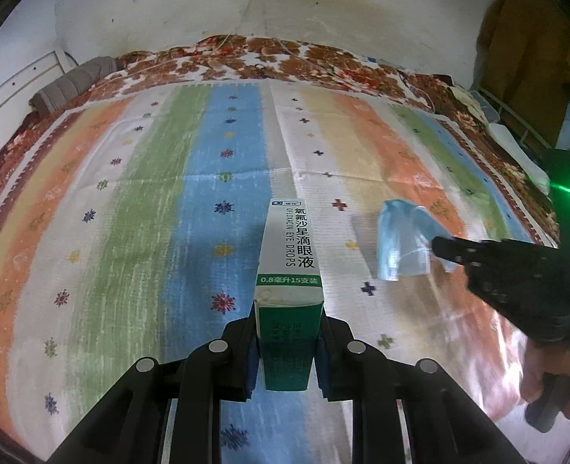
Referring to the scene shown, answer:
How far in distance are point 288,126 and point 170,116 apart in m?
0.25

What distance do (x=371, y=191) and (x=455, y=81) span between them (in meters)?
1.19

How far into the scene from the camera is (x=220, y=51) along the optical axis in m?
0.72

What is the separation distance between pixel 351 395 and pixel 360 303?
0.17 metres

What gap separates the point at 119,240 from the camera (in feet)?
0.75

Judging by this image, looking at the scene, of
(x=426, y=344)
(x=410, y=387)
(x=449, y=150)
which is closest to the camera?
(x=410, y=387)

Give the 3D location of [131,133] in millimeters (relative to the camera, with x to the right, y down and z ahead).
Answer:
(-297, -195, 369)

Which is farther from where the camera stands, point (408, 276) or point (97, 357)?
point (408, 276)

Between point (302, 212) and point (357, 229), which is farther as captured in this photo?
point (357, 229)

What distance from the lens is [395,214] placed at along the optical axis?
0.717 feet

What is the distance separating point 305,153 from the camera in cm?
36.4

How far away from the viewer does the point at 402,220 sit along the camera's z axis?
0.21m

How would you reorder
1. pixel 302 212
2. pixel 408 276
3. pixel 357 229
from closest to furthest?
pixel 302 212, pixel 408 276, pixel 357 229

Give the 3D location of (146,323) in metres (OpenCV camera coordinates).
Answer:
(-0.126, 0.081, 0.179)

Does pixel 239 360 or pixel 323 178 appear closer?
pixel 239 360

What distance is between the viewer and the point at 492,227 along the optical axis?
343 millimetres

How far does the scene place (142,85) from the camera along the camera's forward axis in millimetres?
551

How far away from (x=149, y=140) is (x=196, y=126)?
0.301ft

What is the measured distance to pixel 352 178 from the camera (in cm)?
34.2

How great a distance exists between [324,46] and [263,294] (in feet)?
3.53

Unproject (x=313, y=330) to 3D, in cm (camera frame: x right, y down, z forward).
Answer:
(1.0, 3.5, 8.0)

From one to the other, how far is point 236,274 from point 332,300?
0.10m

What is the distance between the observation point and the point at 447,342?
195mm
